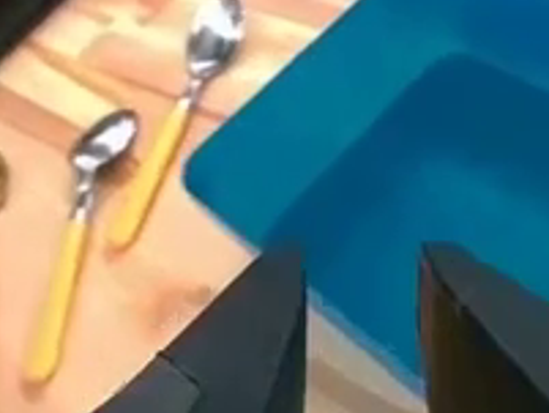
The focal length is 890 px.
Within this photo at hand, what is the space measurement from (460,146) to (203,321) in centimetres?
39.6

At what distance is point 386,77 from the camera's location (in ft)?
1.644

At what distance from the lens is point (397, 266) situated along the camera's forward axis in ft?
1.427

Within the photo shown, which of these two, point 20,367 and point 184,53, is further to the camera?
point 184,53

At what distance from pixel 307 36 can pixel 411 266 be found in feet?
0.632

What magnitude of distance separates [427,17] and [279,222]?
142mm

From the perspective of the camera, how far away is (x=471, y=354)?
0.089m

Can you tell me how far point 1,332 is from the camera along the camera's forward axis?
20.14 inches

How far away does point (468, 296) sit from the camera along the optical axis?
0.302ft

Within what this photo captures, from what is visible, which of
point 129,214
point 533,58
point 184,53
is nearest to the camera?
point 533,58

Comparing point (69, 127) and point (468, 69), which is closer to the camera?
point (468, 69)

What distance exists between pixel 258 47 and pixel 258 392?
516 mm

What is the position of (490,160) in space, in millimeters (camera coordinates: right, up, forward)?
(110, 24, 451)

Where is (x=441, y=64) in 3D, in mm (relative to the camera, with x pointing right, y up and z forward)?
(94, 81, 497)

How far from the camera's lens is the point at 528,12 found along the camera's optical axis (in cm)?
44.6

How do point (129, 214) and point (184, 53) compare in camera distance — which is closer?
point (129, 214)

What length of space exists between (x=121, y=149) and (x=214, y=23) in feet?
0.327

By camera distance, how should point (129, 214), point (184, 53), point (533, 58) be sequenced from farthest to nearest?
1. point (184, 53)
2. point (129, 214)
3. point (533, 58)

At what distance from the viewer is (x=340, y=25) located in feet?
1.559

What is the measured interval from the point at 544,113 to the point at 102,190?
264 mm

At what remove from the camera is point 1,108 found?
2.114 ft

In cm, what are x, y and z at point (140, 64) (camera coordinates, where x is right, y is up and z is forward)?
(-9.2, 9.9, 61.1)

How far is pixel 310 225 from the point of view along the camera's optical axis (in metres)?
0.472
